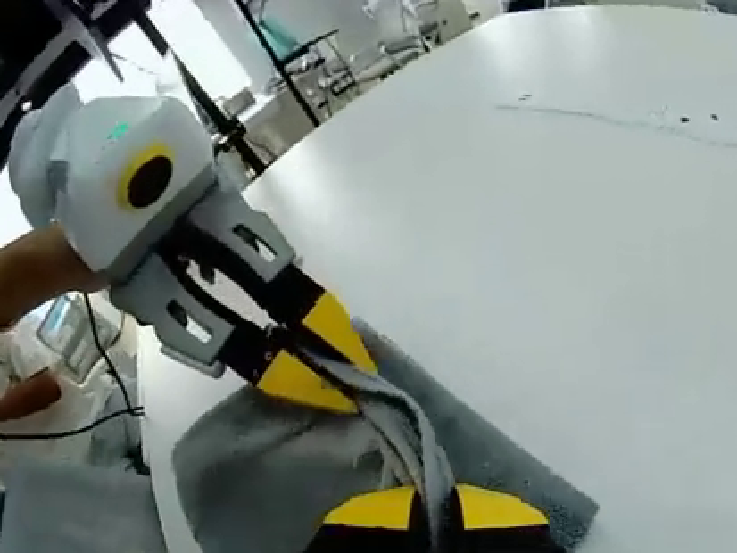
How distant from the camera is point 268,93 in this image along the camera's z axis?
2.511 meters

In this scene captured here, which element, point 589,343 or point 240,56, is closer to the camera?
point 589,343

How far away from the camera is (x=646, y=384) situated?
0.136 metres

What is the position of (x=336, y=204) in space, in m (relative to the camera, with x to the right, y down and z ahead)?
(-0.038, -0.084, 0.433)

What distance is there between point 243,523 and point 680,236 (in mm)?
304

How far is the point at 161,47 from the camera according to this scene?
710 millimetres

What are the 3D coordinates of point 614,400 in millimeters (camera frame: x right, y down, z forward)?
(113, 56, 141)

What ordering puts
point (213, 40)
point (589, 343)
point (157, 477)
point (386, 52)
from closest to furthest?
1. point (589, 343)
2. point (157, 477)
3. point (386, 52)
4. point (213, 40)

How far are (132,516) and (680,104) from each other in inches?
26.29

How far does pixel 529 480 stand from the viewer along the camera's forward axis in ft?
0.415

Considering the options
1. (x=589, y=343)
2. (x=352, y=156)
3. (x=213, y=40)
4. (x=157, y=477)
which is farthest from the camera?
(x=213, y=40)

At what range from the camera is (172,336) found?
6.16 inches

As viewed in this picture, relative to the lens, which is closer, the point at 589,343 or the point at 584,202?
the point at 589,343

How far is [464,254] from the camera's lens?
26.1 centimetres

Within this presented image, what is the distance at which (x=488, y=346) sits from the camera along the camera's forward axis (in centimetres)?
20.0

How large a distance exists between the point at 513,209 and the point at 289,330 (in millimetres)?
186

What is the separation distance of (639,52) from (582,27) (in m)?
0.227

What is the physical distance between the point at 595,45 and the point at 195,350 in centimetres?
64.0

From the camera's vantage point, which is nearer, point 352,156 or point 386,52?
point 352,156

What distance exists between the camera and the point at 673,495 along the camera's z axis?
9.7cm

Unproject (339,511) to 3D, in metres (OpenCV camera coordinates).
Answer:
(-0.010, 0.061, 0.086)

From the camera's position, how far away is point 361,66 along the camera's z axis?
3241 millimetres

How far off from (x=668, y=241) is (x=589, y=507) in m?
0.164
